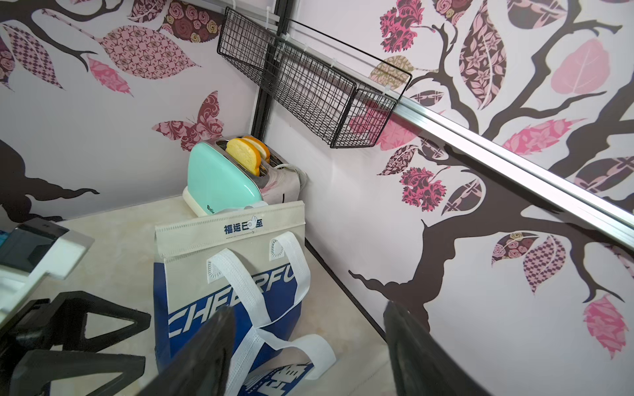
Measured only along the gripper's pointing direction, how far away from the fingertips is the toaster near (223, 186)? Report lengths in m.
approximately 0.382 m

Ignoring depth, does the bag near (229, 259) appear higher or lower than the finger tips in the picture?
higher

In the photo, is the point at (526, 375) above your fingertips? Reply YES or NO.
NO

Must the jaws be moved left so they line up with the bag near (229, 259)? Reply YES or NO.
YES

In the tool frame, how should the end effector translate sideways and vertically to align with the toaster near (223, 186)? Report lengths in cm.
left 19.5 cm; down 12.5 cm

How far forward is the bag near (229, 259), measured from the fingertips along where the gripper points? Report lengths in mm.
approximately 122 mm

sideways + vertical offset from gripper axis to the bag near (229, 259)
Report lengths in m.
left 0.088 m; down 0.083 m

